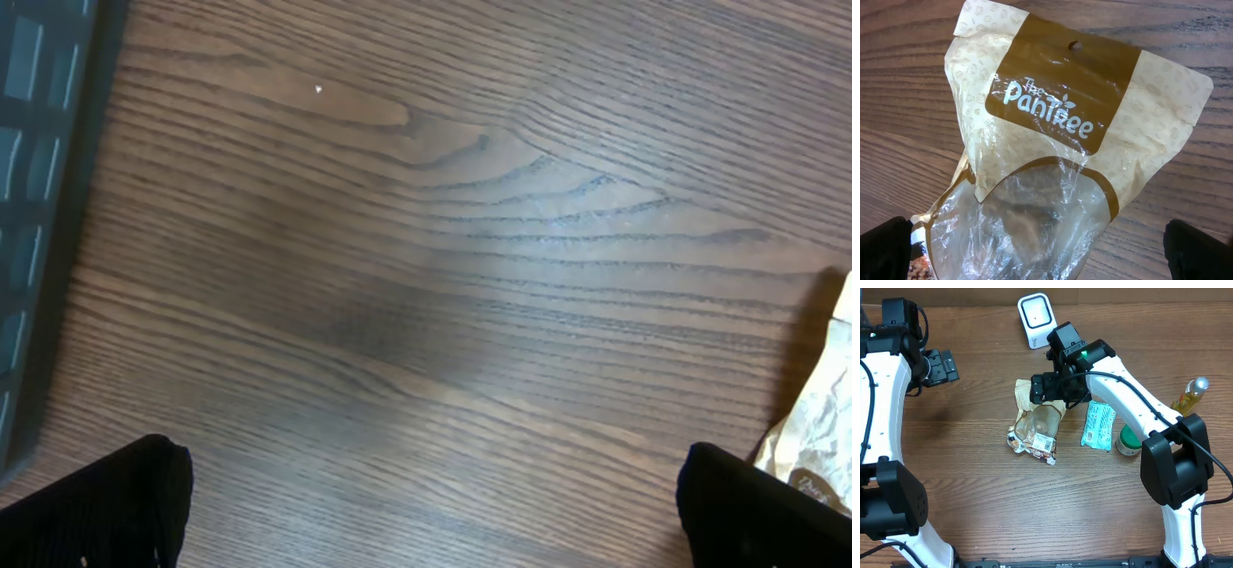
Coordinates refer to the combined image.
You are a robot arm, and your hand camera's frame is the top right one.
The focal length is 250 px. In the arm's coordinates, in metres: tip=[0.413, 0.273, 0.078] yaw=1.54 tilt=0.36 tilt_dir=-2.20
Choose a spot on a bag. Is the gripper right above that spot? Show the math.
Bag: at (1062, 133)
Where the gripper would land: (1073, 176)
Gap right in the picture ~ -0.007 m
Gap up in the picture ~ 0.026 m
Picture right, in the arm's axes = (cos(yaw), sin(yaw)) = (cos(1.54), sin(1.54)) = (0.031, 1.000)
Picture up, in the arm's axes = (-sin(yaw), cos(yaw)) = (-1.000, 0.031)
Move = gap right * picture right + gap up * picture up = -0.007 * (0.031, 1.000) + 0.026 * (-1.000, 0.031) = (-0.026, -0.006) m
New position = tip + move = (0.413, 0.273) + (-0.026, -0.006) = (0.387, 0.267) m
Distance to move = sqrt((-0.026)**2 + (-0.006)**2) = 0.027 m
Lined up (within 0.02 m)? 0.027 >= 0.02, so no
